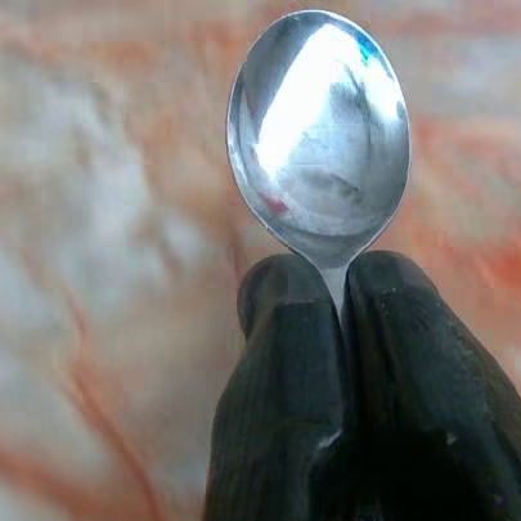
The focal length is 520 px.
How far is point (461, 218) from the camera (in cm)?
17.5
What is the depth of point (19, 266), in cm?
14.8
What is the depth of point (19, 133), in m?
0.196
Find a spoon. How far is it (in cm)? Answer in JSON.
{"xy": [320, 135], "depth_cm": 10.7}
